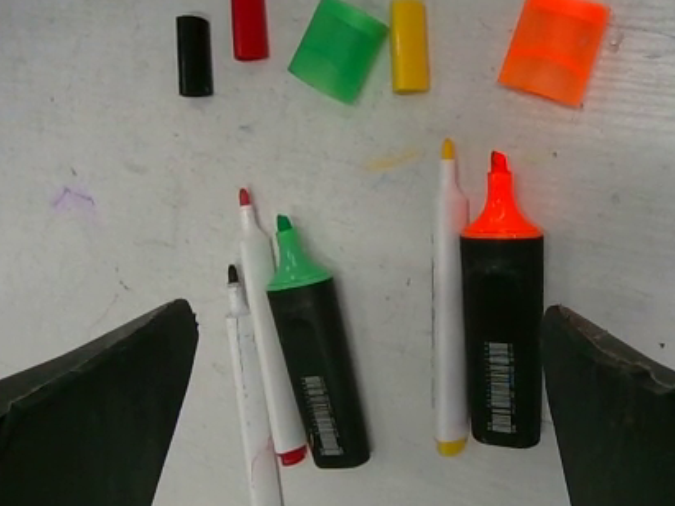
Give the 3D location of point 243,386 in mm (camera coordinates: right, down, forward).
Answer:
(-37, 54, 265)

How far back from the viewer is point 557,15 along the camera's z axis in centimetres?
18.9

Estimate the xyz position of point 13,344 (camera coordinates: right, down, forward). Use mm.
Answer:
(-163, 46, 339)

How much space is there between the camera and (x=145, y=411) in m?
0.128

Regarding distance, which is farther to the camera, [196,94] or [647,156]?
[196,94]

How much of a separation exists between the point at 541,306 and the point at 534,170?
0.149 feet

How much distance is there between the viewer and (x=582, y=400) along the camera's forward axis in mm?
117

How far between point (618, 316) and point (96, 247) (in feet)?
0.744

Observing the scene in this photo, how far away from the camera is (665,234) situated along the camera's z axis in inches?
7.65

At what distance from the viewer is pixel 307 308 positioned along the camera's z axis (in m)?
0.239

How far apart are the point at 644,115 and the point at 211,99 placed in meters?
0.164

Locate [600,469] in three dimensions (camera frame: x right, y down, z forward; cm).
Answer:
(4.5, 3.7, 10.7)

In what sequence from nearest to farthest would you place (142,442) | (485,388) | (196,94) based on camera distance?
(142,442) → (485,388) → (196,94)

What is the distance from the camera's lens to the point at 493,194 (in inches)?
8.15

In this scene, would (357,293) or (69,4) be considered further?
(69,4)

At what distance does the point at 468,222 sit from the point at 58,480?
0.516 ft

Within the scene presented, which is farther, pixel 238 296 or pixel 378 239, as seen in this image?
pixel 238 296

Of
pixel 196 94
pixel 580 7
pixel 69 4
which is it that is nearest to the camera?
pixel 580 7

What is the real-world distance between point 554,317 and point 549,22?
100 millimetres

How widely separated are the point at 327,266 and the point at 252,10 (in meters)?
0.100

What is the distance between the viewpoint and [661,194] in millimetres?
194

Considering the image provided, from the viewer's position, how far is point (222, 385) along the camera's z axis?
282 millimetres

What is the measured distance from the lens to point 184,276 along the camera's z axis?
28.3 centimetres
